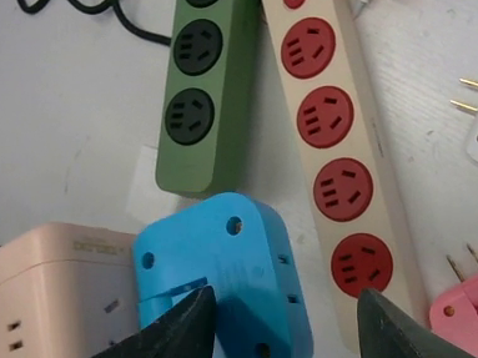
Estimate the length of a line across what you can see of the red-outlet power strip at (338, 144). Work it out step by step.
True size ~ 4.7 cm
Edges: (301, 154), (380, 134)
Size in pixels = sqrt((380 - 301)**2 + (154 - 134)**2) = 81 px
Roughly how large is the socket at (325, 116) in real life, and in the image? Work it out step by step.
True size ~ 3.5 cm
Edges: (311, 145), (339, 89)
Size in pixels = sqrt((339 - 311)**2 + (145 - 89)**2) = 63 px
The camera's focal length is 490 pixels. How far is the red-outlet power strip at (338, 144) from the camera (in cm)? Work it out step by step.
Distance from the camera = focal length * true size / size in pixels = 490 * 4.7 / 81 = 28.4 cm
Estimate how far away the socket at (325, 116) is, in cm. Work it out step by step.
Distance from the camera = focal length * true size / size in pixels = 490 * 3.5 / 63 = 27.2 cm
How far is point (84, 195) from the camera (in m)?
0.443
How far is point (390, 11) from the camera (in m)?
0.299
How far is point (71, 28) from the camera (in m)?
0.457
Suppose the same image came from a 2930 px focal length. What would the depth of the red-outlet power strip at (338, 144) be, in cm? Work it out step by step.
Distance from the camera = focal length * true size / size in pixels = 2930 * 4.7 / 81 = 170.0 cm
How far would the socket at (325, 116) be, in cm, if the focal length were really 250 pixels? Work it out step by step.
Distance from the camera = focal length * true size / size in pixels = 250 * 3.5 / 63 = 13.9 cm
